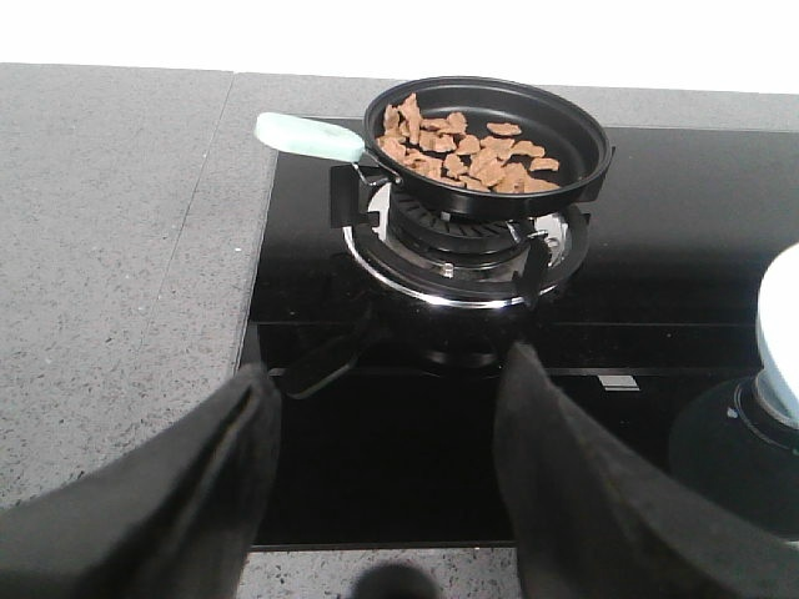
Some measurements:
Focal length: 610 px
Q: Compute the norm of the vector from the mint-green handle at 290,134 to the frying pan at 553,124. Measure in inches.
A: I get 8.5 in.
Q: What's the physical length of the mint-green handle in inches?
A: 2.5 in end to end.
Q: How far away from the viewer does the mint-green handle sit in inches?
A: That's 13.0 in.
